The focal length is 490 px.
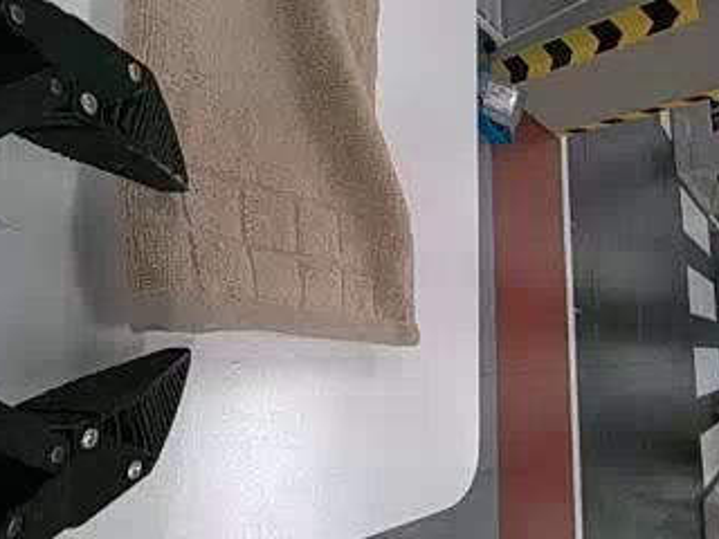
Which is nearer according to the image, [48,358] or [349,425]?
[48,358]

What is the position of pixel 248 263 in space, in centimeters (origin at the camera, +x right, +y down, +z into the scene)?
(-5.1, -0.3, 22.4)

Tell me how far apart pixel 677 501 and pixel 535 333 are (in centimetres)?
328.5

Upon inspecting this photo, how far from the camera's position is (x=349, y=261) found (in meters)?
0.271

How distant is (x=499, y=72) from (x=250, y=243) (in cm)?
227.1

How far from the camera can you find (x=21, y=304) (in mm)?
175

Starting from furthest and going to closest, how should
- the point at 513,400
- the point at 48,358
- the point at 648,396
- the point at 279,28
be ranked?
1. the point at 648,396
2. the point at 513,400
3. the point at 279,28
4. the point at 48,358

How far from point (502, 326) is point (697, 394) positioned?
470.9cm

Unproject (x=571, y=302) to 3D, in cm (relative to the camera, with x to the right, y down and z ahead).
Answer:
(121.2, 18.6, 276.5)

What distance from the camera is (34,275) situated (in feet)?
0.587

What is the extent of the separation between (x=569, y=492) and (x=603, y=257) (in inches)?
62.16

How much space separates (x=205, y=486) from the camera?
0.215 m

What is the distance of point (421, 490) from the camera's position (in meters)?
0.316

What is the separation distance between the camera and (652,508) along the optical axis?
3673 mm

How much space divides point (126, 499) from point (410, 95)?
296mm

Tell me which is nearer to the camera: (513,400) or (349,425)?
(349,425)

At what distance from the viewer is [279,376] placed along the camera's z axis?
24.9 cm

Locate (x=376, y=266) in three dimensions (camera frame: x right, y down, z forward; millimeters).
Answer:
(10, -2, 281)

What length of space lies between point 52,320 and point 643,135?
5.399m

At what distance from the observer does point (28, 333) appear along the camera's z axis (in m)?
0.176

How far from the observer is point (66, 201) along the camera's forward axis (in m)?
0.189

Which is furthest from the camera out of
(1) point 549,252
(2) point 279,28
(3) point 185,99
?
(1) point 549,252
